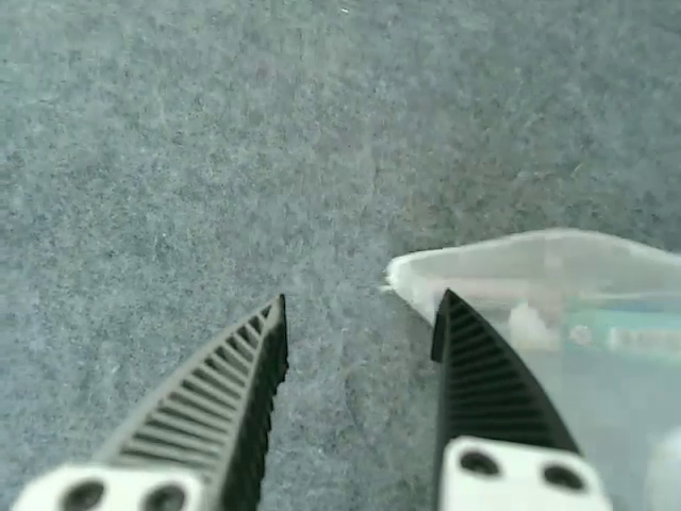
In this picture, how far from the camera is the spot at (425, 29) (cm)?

31.0 cm

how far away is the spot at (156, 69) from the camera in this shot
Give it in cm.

28.6 cm

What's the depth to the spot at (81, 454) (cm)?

26.9 cm

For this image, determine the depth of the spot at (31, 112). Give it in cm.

27.6 cm

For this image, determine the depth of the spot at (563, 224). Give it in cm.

31.6 cm

